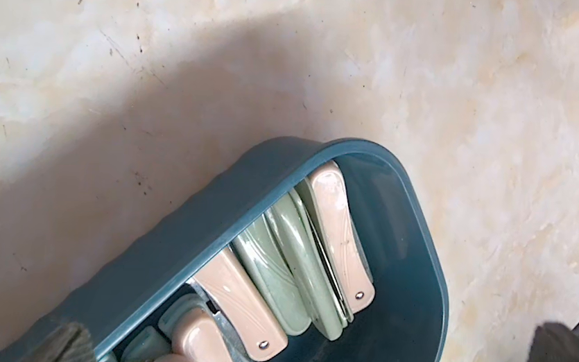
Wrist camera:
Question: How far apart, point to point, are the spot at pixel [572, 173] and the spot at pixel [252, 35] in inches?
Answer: 15.9in

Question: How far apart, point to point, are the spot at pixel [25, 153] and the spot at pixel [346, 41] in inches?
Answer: 6.8in

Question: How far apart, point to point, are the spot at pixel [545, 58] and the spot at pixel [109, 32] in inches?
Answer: 14.7in

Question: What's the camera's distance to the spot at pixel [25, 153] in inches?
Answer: 7.5in

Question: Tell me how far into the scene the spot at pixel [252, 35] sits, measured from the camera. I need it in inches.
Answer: 9.1in

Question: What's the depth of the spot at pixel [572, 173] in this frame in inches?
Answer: 18.9in

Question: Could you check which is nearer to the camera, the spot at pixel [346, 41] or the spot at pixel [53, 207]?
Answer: The spot at pixel [53, 207]

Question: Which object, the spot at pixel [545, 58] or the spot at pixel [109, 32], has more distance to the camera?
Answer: The spot at pixel [545, 58]

